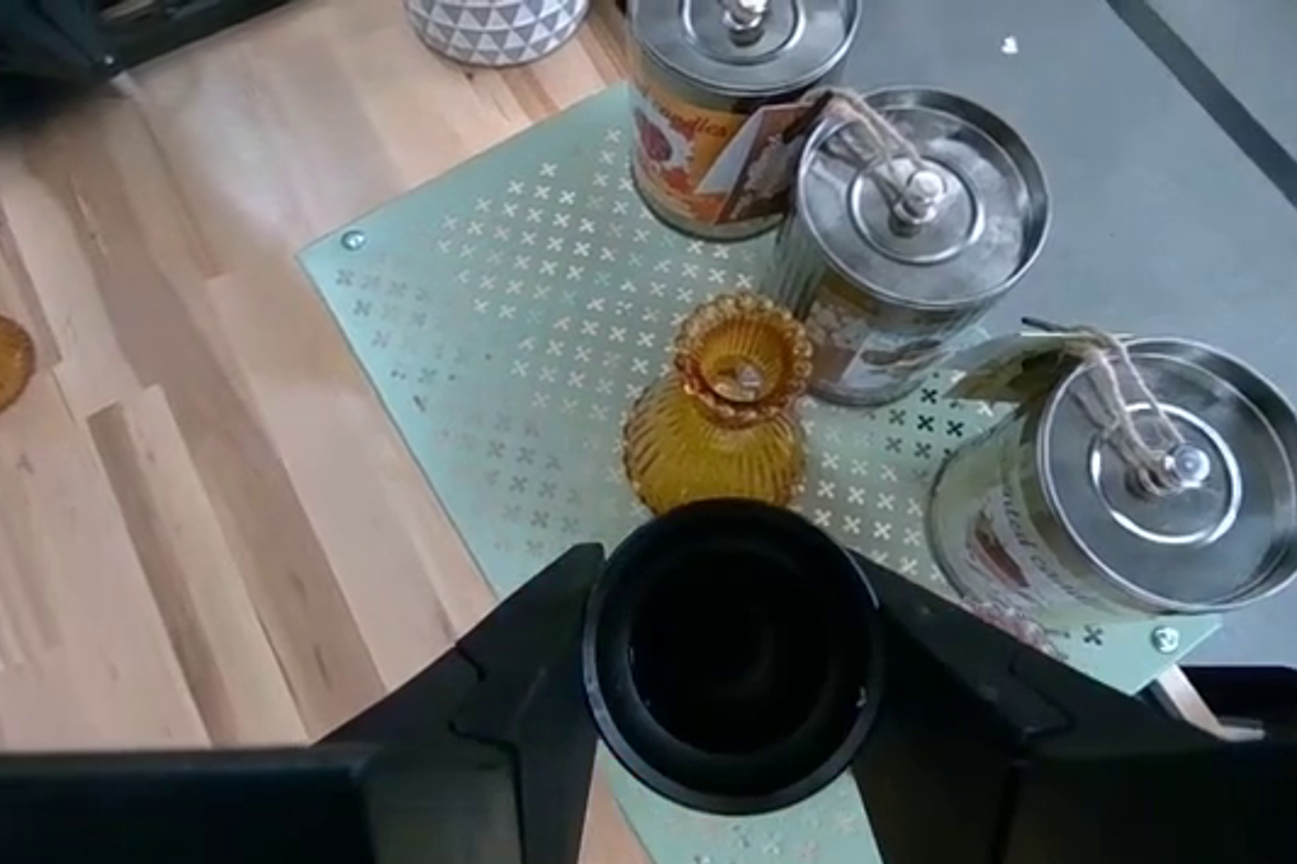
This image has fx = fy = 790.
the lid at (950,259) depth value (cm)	23.4
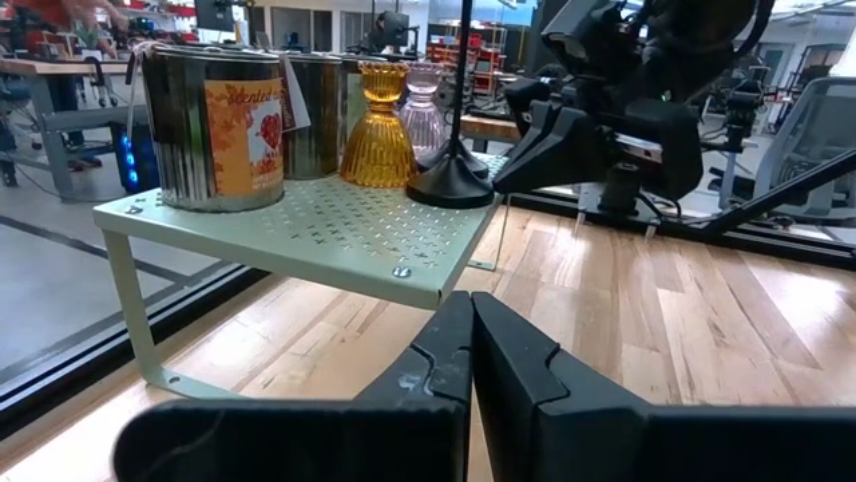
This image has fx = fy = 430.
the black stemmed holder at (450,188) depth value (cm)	30.7
